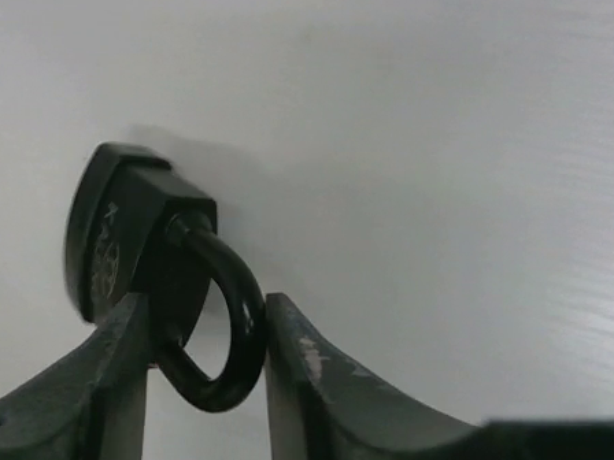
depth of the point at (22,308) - 0.227 metres.
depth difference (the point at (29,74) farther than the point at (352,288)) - 0.031 metres.
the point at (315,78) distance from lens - 0.173 metres.
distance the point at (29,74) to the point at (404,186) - 0.144 metres.
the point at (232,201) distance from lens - 0.187 metres.
